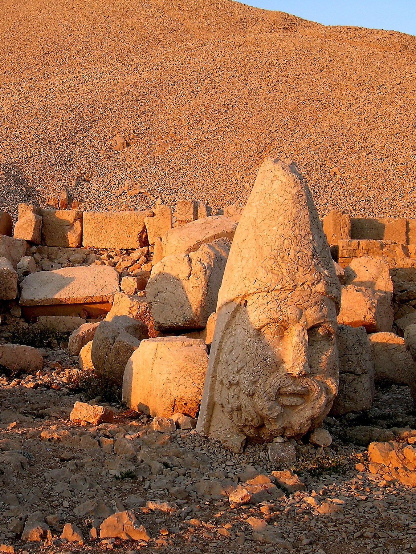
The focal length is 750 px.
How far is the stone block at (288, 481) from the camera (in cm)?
585.0
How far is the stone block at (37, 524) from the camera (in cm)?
480.0
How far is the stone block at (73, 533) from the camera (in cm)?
466.0
